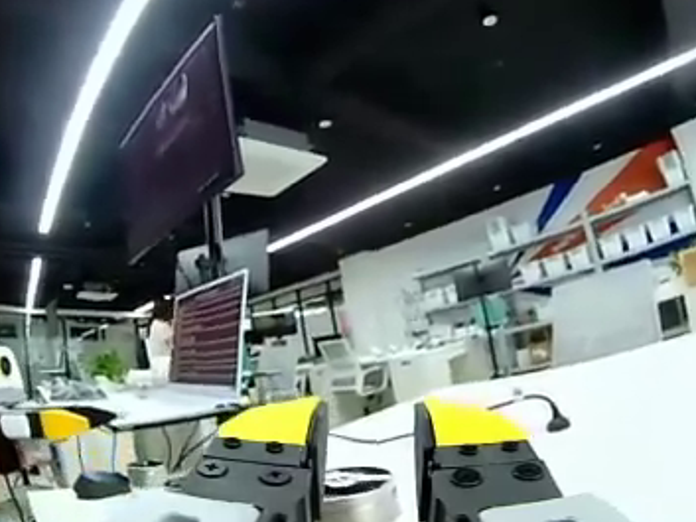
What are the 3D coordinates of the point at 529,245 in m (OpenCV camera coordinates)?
(2.456, -0.174, 5.253)

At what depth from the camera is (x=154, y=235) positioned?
896 mm

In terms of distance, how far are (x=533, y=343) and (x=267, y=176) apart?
12.903ft

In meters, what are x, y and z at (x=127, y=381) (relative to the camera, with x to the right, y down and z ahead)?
(-1.517, 0.864, 2.489)

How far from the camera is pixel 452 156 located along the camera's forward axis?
4.282 metres

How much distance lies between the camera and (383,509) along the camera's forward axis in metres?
0.176

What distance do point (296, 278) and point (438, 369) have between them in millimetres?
3064

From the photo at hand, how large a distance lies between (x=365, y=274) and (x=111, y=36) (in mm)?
4727

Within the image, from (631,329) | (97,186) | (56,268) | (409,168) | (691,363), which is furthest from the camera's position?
(56,268)

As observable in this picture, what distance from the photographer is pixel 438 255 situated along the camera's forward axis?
18.919 ft

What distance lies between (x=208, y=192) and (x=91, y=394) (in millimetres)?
1903

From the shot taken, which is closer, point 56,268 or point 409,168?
point 409,168

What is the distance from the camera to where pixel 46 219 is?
147.67 inches

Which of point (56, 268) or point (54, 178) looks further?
point (56, 268)

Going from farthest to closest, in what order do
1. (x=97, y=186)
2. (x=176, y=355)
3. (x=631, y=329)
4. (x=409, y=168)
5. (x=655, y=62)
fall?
(x=409, y=168) > (x=97, y=186) > (x=655, y=62) > (x=631, y=329) > (x=176, y=355)

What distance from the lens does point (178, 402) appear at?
2.350 feet

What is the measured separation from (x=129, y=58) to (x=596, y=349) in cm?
310.4

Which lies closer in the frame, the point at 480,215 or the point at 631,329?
the point at 631,329

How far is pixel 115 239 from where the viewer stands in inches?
196.33

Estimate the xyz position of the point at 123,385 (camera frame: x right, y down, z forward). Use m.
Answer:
(-1.538, 0.888, 2.462)

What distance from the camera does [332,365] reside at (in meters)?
4.037

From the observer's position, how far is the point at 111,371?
262.8 cm

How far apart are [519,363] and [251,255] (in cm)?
424.9
